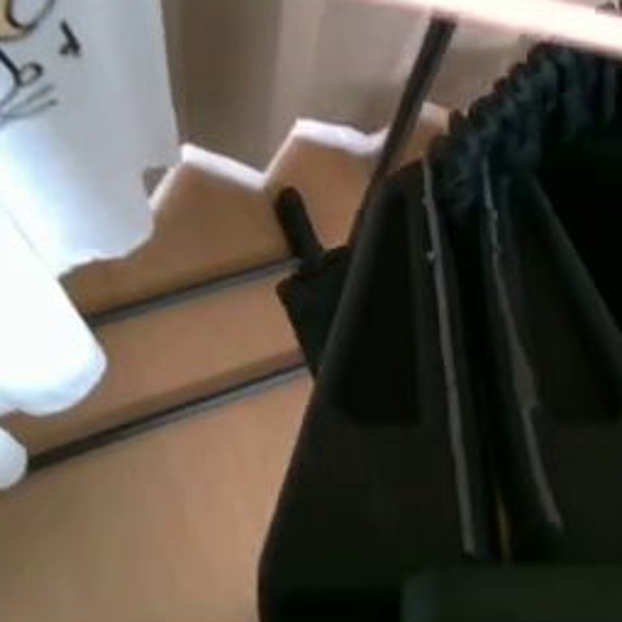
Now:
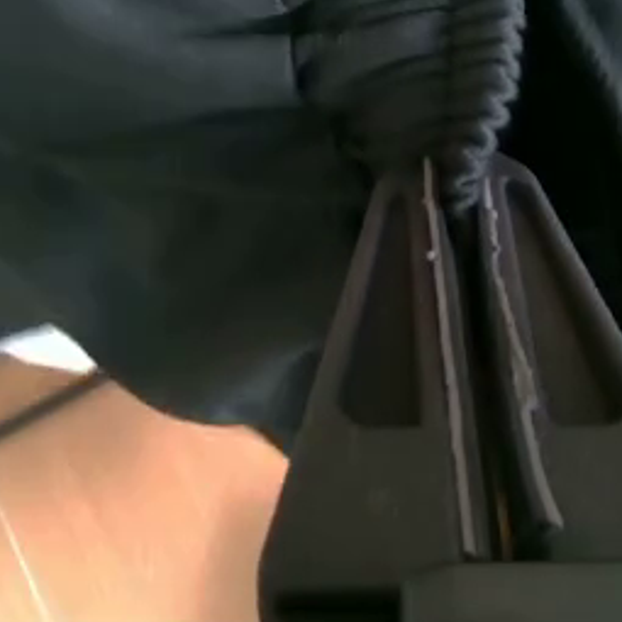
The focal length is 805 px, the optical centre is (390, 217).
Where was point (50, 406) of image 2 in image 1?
out of view
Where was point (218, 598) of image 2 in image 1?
out of view
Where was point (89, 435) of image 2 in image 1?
out of view
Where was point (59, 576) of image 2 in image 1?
out of view
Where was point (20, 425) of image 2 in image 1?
out of view
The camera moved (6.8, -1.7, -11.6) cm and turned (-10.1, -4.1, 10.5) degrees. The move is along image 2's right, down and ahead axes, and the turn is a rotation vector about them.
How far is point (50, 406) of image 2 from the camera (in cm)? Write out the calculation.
Same point in image 1: out of view, so can't triangulate
Depth by eye ≈ 116.4 cm
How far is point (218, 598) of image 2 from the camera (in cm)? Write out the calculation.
Same point in image 1: out of view, so can't triangulate
Depth by eye ≈ 108.0 cm
